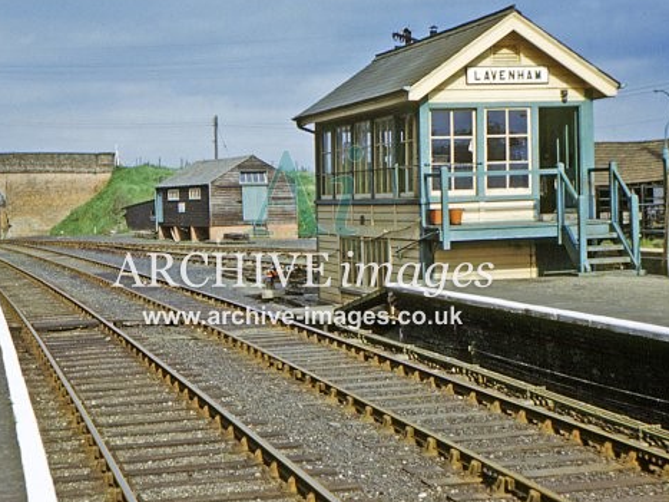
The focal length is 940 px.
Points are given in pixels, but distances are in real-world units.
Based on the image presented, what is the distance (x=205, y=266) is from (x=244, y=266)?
6.22 ft

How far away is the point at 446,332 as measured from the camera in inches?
509

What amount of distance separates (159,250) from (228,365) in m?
26.6

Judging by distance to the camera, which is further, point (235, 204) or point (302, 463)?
point (235, 204)

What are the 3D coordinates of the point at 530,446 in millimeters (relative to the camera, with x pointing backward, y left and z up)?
(-7874, -1623, -1619)

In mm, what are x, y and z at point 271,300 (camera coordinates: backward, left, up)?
(-18929, 1270, -995)

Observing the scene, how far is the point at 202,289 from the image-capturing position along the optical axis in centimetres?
2177

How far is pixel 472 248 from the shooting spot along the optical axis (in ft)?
48.4

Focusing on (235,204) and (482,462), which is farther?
(235,204)

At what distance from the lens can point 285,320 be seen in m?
15.3

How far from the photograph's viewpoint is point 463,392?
10.0 m

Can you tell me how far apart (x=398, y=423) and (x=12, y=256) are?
110 ft

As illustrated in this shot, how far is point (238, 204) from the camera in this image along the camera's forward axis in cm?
4771

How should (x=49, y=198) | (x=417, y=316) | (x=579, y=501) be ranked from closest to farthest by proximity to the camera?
(x=579, y=501) → (x=417, y=316) → (x=49, y=198)

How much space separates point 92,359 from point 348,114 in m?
6.28

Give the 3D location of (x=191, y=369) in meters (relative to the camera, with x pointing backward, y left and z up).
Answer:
(-11.70, 1.79, -1.47)

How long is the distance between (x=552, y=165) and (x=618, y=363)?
747 cm

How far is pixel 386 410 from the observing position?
29.1 feet

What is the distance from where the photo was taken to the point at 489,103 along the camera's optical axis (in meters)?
14.5

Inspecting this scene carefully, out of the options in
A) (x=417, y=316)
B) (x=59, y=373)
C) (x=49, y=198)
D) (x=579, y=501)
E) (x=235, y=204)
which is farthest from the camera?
(x=49, y=198)

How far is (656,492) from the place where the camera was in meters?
6.76

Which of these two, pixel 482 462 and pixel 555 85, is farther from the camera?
pixel 555 85

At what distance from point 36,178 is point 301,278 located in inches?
1857
